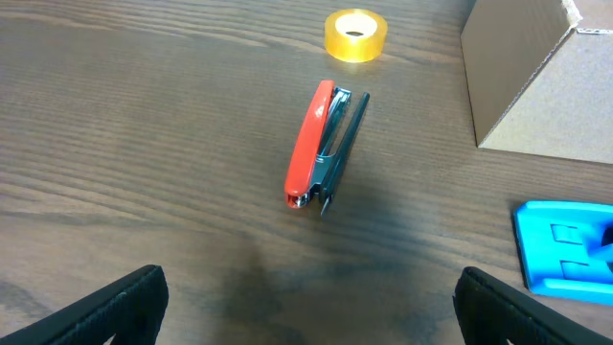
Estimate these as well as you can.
If the gripper needs to reach the yellow tape roll, does it go left or right from the camera's viewpoint?
=> right
Suppose someone nudged the yellow tape roll farther from the gripper. In the camera's view, would it shift right or left?
=> right
If the items were listed from top to bottom as they appear in the image, would the yellow tape roll come after the red stapler?
=> no
